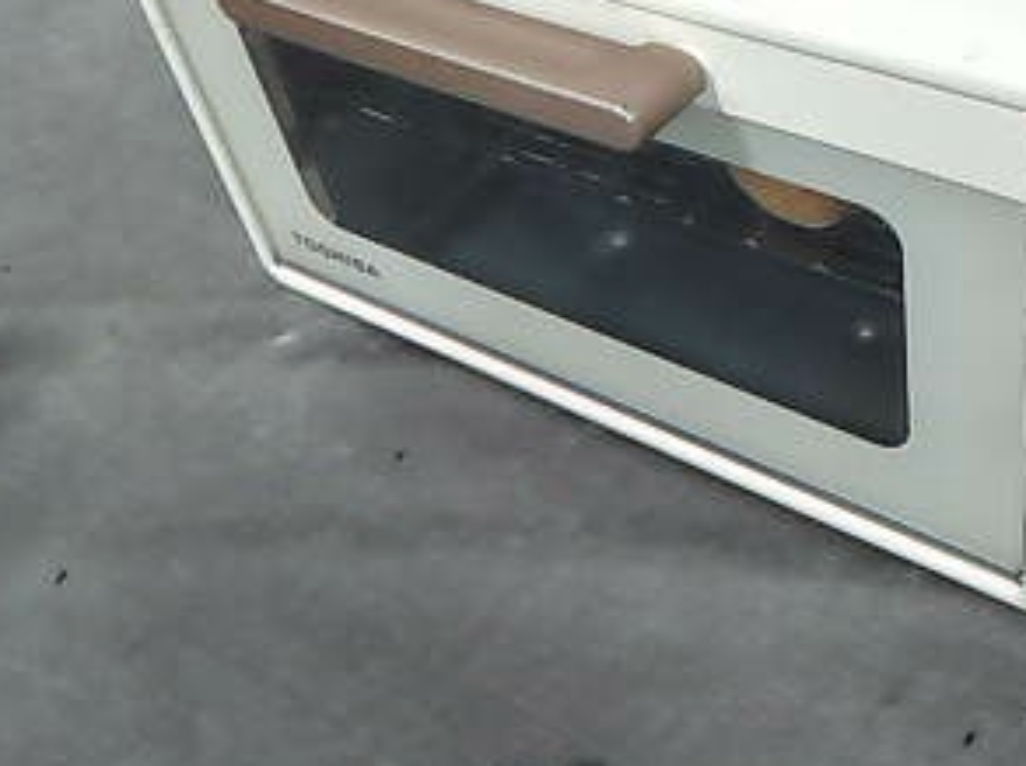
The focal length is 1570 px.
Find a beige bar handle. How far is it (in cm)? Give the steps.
Location: (597, 89)
Opposite edges: (444, 93), (470, 3)
Size in the image = √((470 − 444)² + (93 − 3)²) = 94 px
Actual size ≈ 2.3 cm
Depth = focal length × actual size ÷ size in the image = 1570 × 2.3 ÷ 94 = 38.4 cm
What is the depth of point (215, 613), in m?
0.518
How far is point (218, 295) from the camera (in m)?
0.618
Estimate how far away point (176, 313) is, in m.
0.615
